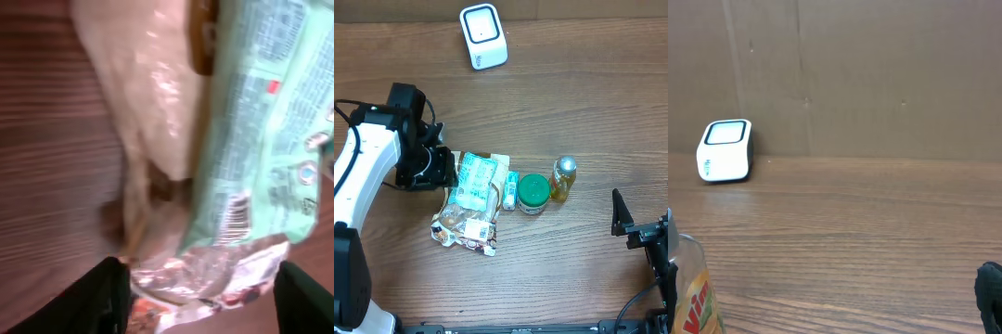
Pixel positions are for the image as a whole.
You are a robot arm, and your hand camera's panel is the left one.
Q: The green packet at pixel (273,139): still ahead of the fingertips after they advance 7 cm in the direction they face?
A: No.
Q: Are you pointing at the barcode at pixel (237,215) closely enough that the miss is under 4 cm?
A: Yes.
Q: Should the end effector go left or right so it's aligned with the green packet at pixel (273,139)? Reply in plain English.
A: From the hand's current position, the green packet at pixel (273,139) is to the right.
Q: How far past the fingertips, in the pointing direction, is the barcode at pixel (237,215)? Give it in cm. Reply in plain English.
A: Measured along the approach axis, the fingertips are short of the barcode at pixel (237,215) by 4.4 cm.
